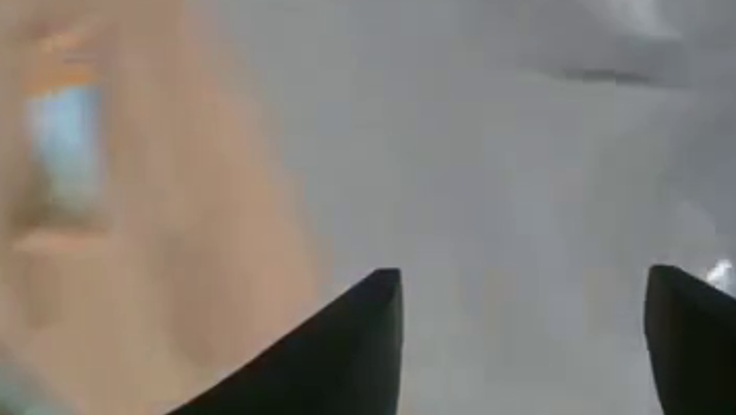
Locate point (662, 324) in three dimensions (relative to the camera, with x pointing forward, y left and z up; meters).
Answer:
(0.091, -0.042, -0.017)

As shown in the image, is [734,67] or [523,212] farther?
[523,212]

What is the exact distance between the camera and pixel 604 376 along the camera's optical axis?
263 millimetres

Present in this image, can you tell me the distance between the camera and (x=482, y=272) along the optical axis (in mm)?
282

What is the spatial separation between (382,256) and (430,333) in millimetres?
40

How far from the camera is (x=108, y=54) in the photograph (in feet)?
1.193

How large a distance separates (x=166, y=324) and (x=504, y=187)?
0.200 metres

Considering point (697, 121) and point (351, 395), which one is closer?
point (351, 395)

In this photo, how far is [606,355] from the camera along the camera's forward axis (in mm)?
261

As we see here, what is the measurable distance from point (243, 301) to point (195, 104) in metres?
0.099

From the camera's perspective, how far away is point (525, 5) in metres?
0.257

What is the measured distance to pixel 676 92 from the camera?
234 millimetres

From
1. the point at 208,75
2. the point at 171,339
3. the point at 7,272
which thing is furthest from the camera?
the point at 7,272

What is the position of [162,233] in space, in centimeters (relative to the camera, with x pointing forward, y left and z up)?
(36.3, 10.3, -1.3)

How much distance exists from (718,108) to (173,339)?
11.29 inches

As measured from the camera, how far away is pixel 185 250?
1.174ft

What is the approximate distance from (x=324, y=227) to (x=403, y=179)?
0.153 ft

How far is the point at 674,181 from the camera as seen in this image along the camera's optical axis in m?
0.239

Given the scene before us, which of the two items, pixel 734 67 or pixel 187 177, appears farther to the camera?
pixel 187 177

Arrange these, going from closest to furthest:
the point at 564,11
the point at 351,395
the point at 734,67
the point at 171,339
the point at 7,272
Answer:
the point at 351,395 → the point at 734,67 → the point at 564,11 → the point at 171,339 → the point at 7,272

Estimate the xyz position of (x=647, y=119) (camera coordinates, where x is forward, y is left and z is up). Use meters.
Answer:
(0.240, -0.105, 0.033)

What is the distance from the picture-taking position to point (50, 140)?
0.390 meters

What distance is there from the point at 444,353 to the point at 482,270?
1.67 inches
